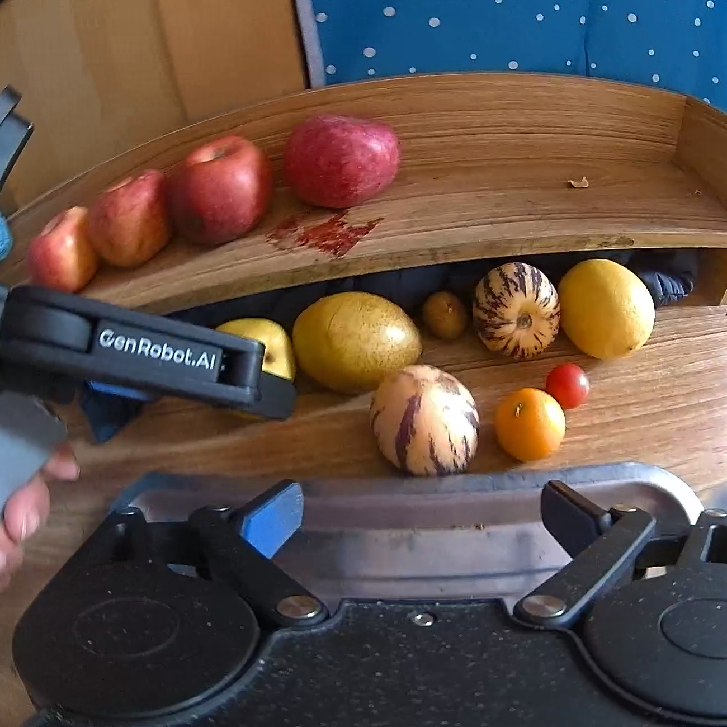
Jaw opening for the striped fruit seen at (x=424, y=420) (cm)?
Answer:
~4.8 centimeters.
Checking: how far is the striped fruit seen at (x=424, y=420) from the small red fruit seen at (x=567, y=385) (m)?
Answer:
~0.084 meters.
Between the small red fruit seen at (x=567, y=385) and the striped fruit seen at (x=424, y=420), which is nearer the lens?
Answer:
The striped fruit.
